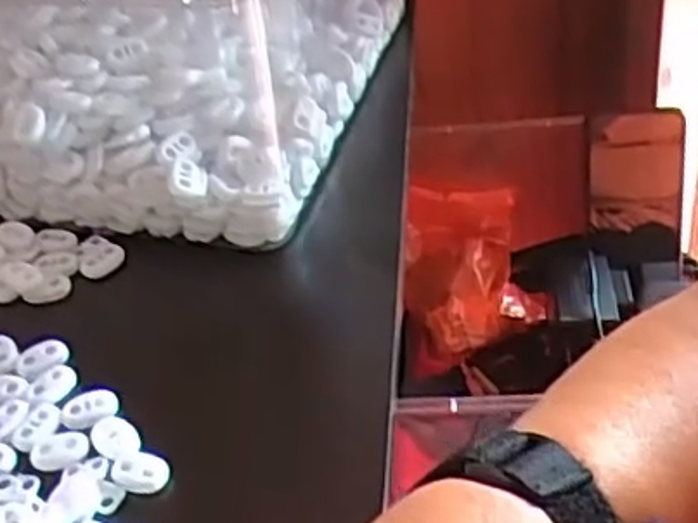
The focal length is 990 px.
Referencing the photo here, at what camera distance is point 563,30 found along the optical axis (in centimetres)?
103.6

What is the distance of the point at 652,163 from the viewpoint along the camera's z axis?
4.047ft

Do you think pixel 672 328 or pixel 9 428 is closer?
pixel 672 328

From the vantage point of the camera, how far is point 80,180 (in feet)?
1.572

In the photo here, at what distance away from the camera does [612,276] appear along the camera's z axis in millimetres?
739

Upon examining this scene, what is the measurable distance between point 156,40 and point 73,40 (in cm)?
4.2

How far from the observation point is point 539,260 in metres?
0.847

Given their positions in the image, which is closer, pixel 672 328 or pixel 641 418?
pixel 641 418

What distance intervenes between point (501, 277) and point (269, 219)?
0.405 m

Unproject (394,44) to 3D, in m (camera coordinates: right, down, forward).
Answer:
(0.028, -0.134, 0.611)

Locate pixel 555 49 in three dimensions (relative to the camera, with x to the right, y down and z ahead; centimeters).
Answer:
(22.1, -22.7, 105.3)

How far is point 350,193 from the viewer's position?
51.0 centimetres

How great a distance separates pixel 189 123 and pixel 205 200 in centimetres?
4.8

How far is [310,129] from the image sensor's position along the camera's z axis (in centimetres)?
48.9

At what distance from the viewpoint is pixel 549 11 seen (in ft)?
3.262

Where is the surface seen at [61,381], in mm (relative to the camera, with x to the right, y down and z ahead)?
(-120, 50, 418)

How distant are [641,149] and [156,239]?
0.862 m

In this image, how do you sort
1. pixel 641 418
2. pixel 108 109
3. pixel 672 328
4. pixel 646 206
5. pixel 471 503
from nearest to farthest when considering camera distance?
pixel 471 503, pixel 641 418, pixel 672 328, pixel 108 109, pixel 646 206

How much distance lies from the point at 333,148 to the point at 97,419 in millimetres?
194

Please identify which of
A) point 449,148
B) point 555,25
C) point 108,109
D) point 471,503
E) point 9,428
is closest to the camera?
point 471,503

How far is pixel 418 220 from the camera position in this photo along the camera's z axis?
799 mm

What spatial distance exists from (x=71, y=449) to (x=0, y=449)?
0.094 ft

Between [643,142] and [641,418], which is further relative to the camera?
[643,142]
